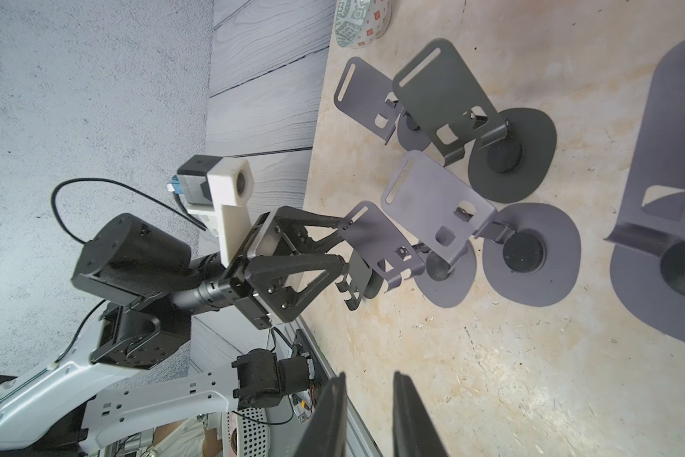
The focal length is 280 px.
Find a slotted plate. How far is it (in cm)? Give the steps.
Pixel: (428, 198)
Edges: (412, 233), (456, 177)
Size in pixels = sqrt((456 - 412)**2 + (233 - 177)**2) = 71 px
Actual size ~ 5.5 cm
Depth = focal length * actual size / size in pixels = 280 * 5.5 / 71 = 21.7 cm
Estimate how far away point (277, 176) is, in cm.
71.8
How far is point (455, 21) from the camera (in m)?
0.332
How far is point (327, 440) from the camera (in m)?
0.065
